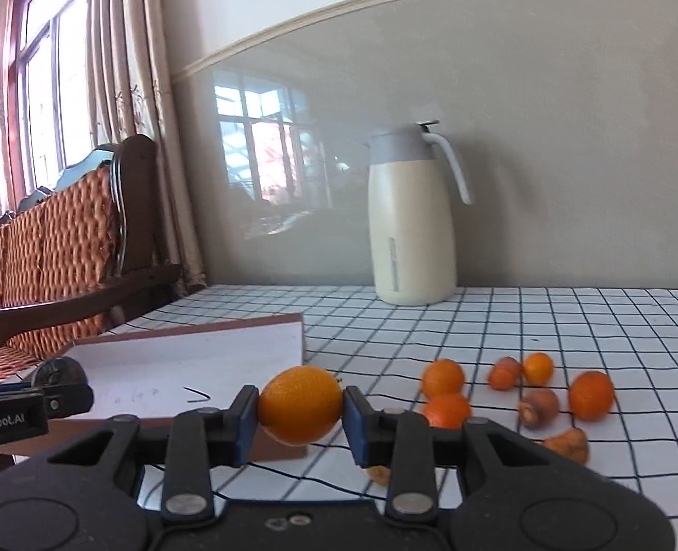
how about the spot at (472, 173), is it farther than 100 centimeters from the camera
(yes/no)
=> no
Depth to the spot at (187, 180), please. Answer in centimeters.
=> Depth: 91.3 centimeters.
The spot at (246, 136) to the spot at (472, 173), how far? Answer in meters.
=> About 0.493 meters apart.
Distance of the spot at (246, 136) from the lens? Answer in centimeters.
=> The spot at (246, 136) sits about 81.1 centimeters away.
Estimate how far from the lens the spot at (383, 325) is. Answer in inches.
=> Approximately 20.7 inches.
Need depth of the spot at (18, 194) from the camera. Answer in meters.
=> Around 1.571 meters.
